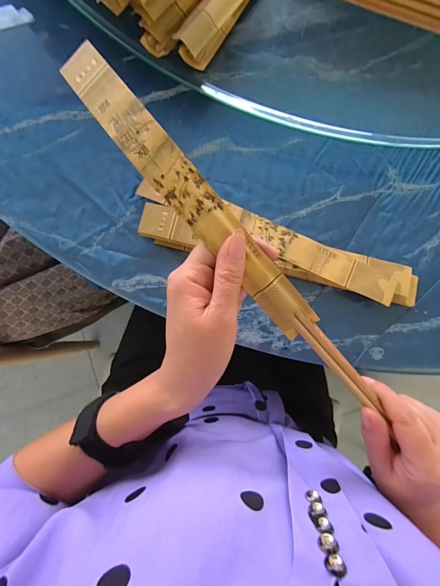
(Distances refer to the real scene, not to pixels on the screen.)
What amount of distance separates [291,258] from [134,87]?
0.809ft

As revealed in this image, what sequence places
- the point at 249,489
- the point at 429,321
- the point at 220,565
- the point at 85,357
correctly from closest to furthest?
the point at 220,565 → the point at 249,489 → the point at 429,321 → the point at 85,357

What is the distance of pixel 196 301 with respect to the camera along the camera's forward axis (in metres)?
0.22

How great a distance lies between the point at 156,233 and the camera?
0.999ft

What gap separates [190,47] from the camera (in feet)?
0.95

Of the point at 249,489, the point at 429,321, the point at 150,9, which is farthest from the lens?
the point at 429,321

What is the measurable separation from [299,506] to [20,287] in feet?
1.63

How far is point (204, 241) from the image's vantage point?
0.22 metres

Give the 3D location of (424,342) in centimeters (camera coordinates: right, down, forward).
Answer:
(20.6, 5.0, 32.4)

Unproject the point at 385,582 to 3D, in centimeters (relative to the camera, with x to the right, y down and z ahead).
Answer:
(8.9, 15.6, 17.3)

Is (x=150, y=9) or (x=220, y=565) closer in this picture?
(x=220, y=565)

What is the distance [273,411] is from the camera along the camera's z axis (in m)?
0.41

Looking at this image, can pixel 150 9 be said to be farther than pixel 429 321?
No

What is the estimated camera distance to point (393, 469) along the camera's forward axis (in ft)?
0.82

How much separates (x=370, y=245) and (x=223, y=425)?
242mm

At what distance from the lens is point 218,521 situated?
0.19 meters

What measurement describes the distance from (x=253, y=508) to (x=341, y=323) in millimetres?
185

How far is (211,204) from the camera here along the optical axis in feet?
0.71

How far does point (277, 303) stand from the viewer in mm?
231

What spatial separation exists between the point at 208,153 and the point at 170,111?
62 millimetres

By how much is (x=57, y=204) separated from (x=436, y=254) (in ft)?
1.27

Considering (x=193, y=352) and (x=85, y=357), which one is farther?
(x=85, y=357)

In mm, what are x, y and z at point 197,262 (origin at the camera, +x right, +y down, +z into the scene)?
(-15, -21, 221)
